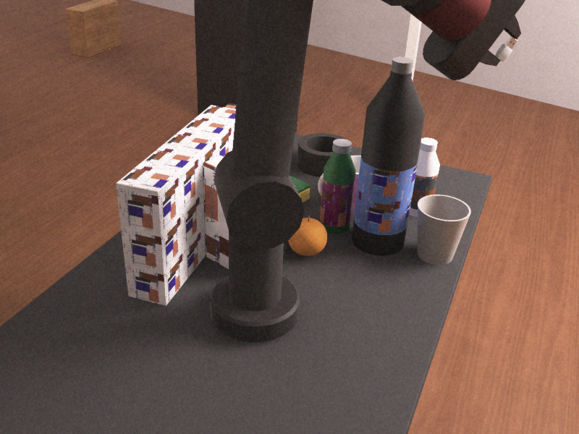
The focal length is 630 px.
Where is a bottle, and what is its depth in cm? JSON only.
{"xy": [338, 189], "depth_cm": 103.8}
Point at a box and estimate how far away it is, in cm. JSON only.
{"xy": [170, 207], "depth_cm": 85.0}
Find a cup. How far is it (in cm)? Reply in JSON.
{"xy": [438, 231], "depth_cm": 97.8}
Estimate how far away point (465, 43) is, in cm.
71.0
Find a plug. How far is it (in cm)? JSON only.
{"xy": [506, 48], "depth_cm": 76.9}
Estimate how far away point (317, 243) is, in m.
0.993
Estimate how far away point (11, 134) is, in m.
2.811
